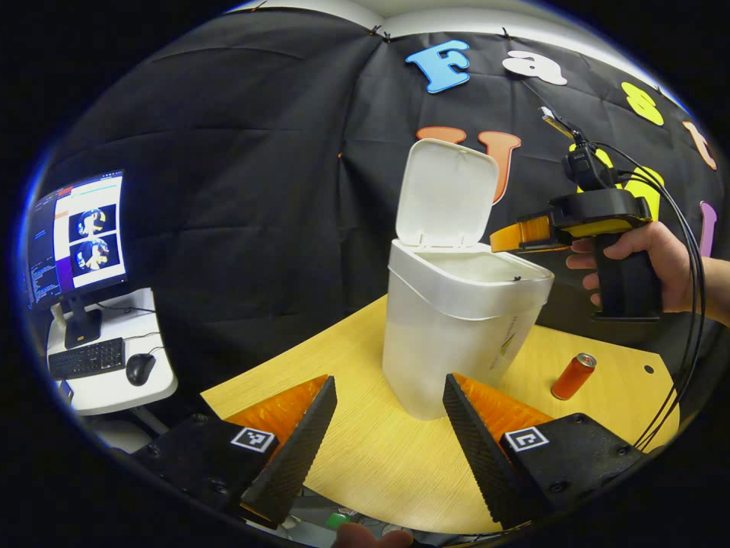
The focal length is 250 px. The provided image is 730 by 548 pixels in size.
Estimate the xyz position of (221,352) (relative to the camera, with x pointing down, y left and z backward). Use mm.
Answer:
(332, 565, -780)

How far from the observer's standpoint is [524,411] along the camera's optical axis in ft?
0.254

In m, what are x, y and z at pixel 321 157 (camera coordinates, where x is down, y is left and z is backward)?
(-0.427, 0.153, -0.706)

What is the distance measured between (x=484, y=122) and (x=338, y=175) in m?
0.508

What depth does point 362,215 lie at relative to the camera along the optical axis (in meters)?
0.800

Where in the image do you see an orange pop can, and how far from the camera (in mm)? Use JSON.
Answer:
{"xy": [573, 375], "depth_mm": 291}

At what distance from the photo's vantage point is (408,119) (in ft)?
2.042

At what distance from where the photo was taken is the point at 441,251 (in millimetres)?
383

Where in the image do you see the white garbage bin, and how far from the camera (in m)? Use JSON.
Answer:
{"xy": [458, 336], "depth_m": 0.238}

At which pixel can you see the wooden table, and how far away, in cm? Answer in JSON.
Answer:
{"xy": [366, 448], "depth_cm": 25.9}

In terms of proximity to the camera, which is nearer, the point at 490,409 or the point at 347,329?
the point at 490,409

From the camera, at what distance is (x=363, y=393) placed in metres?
0.370

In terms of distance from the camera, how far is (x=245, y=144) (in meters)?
0.567

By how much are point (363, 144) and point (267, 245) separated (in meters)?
0.482

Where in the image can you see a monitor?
(77, 236)

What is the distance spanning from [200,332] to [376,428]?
2.451ft

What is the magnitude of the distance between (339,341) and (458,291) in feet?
1.175

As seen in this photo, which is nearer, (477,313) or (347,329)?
(477,313)

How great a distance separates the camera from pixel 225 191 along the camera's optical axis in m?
0.608

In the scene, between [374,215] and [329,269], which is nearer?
[374,215]

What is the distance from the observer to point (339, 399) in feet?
1.151

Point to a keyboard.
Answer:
(87, 358)

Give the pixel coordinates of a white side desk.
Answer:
(116, 388)
